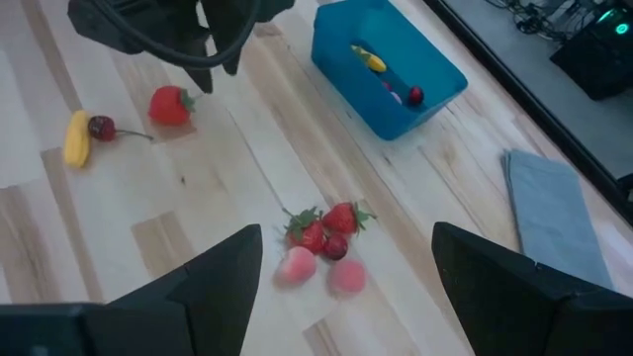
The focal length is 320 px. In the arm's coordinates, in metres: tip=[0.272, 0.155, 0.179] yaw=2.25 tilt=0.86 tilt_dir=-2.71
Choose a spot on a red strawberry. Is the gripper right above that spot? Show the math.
Red strawberry: pixel (346, 218)
Going straight down, the gripper lands at: (265, 298)
Offset right in the picture ≈ 0.070 m
Offset up in the picture ≈ 0.074 m
Picture right, in the arm's axes = (cos(yaw), sin(yaw)) = (cos(2.25), sin(2.25)) = (-0.628, 0.778)
Picture up, in the arm's axes = (-sin(yaw), cos(yaw)) = (-0.778, -0.628)
Move = offset right × picture right + offset up × picture up = 0.070 × (-0.628, 0.778) + 0.074 × (-0.778, -0.628) = (-0.102, 0.008) m
New position = tip + move = (0.272, 0.155) + (-0.102, 0.008) = (0.170, 0.163) m
Distance to move = √((-0.102)² + 0.008²) = 0.102 m
Lined up (within 0.02 m)? 0.102 ≥ 0.02, so no
